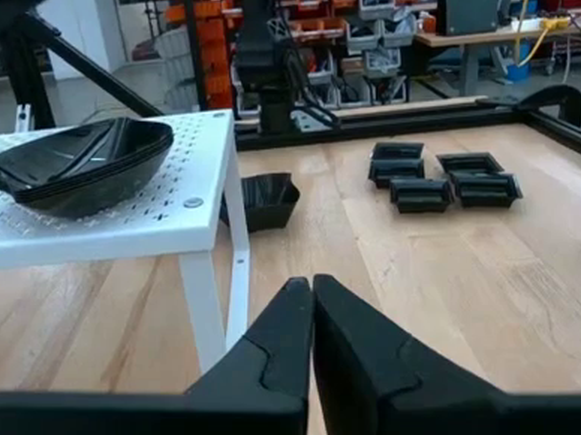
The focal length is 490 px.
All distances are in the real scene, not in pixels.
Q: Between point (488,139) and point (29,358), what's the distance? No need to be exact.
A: about 62 centimeters
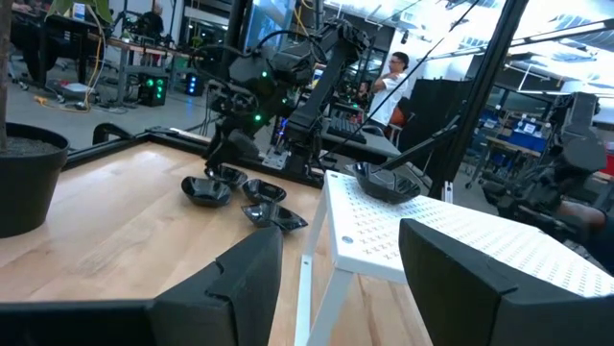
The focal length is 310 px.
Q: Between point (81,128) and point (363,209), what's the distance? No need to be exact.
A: about 361 centimeters
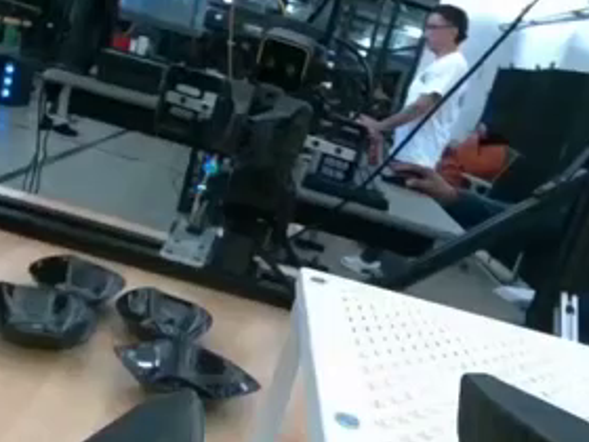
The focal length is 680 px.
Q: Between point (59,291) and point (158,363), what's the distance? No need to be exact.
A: about 11 centimeters
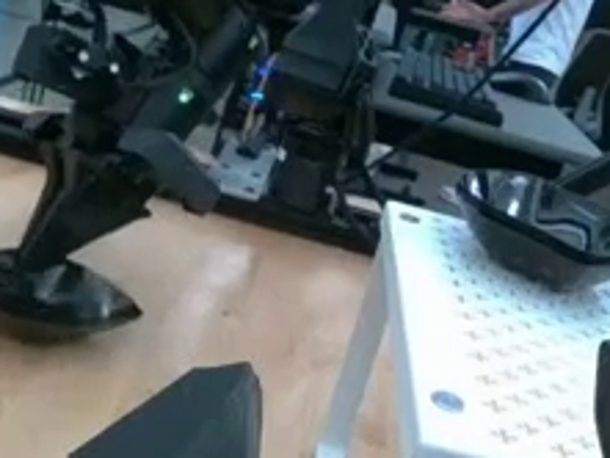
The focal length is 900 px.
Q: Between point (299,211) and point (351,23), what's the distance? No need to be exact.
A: about 17 centimeters
